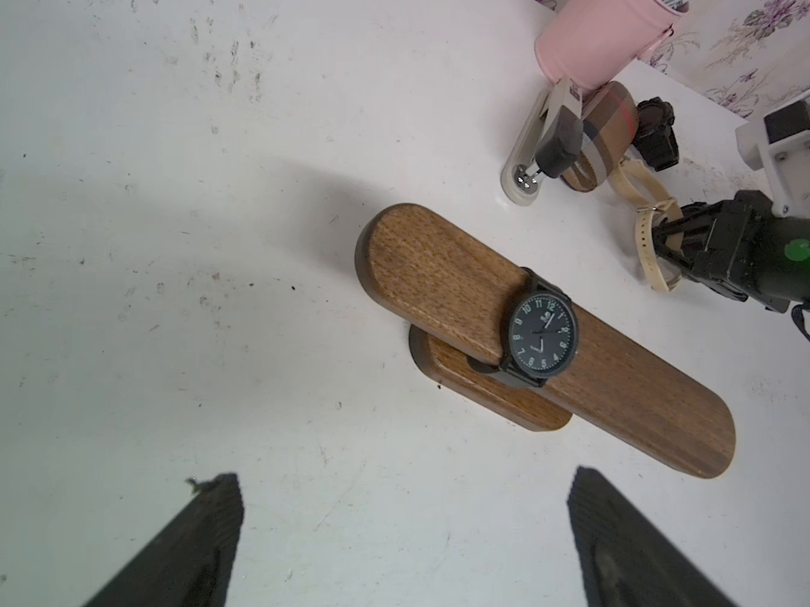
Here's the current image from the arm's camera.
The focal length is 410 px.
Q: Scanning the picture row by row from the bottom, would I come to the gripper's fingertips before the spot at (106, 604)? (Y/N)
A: N
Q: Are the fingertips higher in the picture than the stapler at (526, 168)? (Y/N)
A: N
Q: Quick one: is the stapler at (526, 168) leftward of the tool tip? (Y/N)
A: N
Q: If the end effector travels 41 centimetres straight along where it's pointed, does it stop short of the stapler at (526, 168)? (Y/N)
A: N
